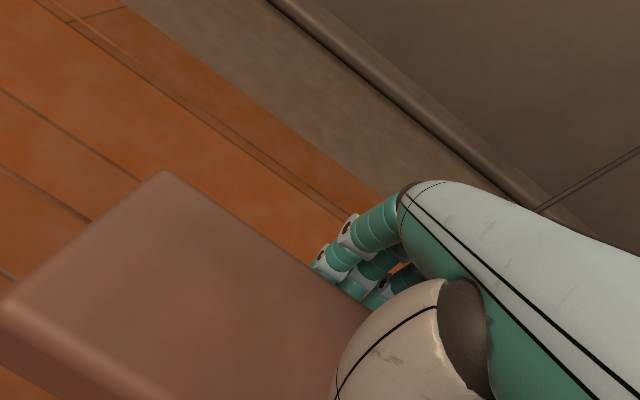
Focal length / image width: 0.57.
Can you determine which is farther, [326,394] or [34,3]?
[34,3]

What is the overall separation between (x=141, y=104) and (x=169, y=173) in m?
0.307

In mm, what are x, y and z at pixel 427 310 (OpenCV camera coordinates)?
(25, 25, 85)

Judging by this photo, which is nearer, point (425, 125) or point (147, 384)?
point (147, 384)

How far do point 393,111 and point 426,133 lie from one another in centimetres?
12.4

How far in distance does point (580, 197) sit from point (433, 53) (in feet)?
2.365

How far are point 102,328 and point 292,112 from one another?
0.639m

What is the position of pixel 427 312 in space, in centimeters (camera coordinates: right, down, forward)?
(2.4, 2.6, 8.4)

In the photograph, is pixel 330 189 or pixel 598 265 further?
pixel 330 189

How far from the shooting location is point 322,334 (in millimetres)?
184

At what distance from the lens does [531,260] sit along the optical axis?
0.075 metres

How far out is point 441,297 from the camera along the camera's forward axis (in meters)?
0.088

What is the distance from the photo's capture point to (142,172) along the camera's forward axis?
1.285 ft

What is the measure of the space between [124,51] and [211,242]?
16.65 inches

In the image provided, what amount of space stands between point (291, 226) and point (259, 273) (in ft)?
0.927

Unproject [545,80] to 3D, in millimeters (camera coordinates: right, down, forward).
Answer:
(666, -353, 1095)

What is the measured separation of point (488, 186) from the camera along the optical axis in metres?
1.102

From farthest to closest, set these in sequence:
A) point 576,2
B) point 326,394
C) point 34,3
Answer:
point 576,2 > point 34,3 > point 326,394

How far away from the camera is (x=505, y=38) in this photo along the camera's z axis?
41.67 inches

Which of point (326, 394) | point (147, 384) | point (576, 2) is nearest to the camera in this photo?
point (147, 384)

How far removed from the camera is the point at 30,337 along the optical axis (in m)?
0.125

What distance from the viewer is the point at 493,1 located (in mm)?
1014

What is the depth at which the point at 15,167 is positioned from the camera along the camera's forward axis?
1.058ft
